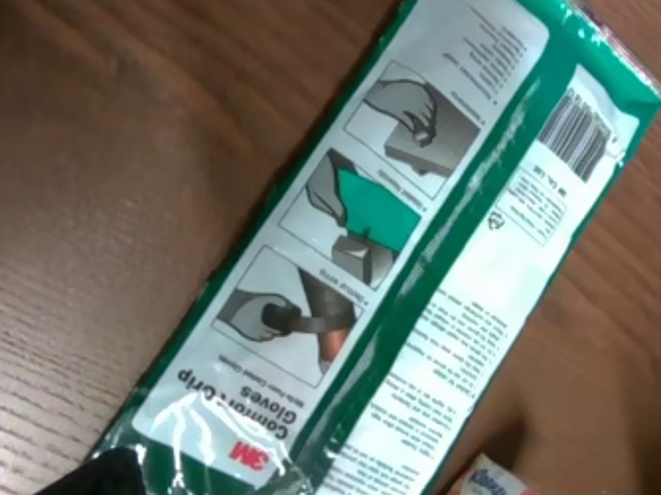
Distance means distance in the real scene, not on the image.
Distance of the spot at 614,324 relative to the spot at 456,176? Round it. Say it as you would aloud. Thirteen centimetres
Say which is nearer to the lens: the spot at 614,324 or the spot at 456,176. The spot at 456,176
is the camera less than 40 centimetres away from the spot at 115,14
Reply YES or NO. YES
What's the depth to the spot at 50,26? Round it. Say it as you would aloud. Twenty-five centimetres
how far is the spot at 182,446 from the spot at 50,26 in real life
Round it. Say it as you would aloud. Seventeen centimetres
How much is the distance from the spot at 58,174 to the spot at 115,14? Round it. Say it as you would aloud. Six centimetres
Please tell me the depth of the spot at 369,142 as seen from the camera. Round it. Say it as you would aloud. Twenty-seven centimetres
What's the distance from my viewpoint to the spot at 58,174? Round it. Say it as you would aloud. Twenty-five centimetres
